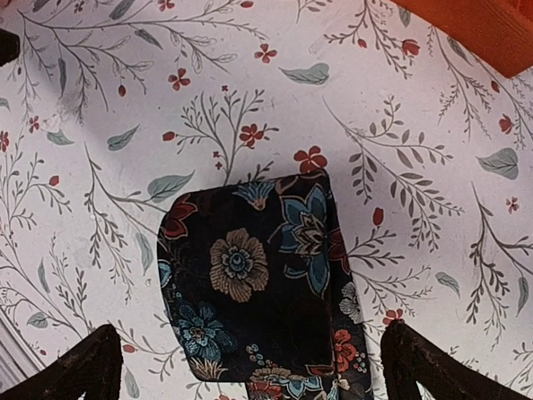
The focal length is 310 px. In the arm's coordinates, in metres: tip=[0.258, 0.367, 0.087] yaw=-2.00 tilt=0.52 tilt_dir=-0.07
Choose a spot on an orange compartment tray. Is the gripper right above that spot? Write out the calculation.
Orange compartment tray: pixel (482, 8)
Spot straight below the gripper: (258, 326)
Error right in the image ≈ 0.120 m
Error up in the image ≈ 0.142 m
Image right, in the arm's axes = (cos(yaw), sin(yaw)) = (cos(-2.00), sin(-2.00)) = (-0.416, -0.909)
Image up, in the arm's axes = (-sin(yaw), cos(yaw)) = (0.909, -0.416)
Move = error right × image right + error up × image up = 0.120 × (-0.416, -0.909) + 0.142 × (0.909, -0.416) = (0.079, -0.168) m
Goal = tip + move = (0.258, 0.367) + (0.079, -0.168) = (0.337, 0.199) m
Length of the move = √(0.079² + (-0.168)²) = 0.186 m
Lined up (within 0.02 m)? 0.186 ≥ 0.02, so no
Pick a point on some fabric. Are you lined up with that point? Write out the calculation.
Fabric: pixel (255, 268)
Spot straight below the gripper: (258, 326)
Error right in the image ≈ -0.001 m
Error up in the image ≈ 0.023 m
Image right, in the arm's axes = (cos(yaw), sin(yaw)) = (cos(-2.00), sin(-2.00)) = (-0.416, -0.909)
Image up, in the arm's axes = (-sin(yaw), cos(yaw)) = (0.909, -0.416)
Move = error right × image right + error up × image up = -0.001 × (-0.416, -0.909) + 0.023 × (0.909, -0.416) = (0.021, -0.009) m
Goal = tip + move = (0.258, 0.367) + (0.021, -0.009) = (0.279, 0.358) m
Length of the move = √(0.021² + (-0.009)²) = 0.023 m
Lined up (within 0.02 m)? 0.023 ≥ 0.02, so no
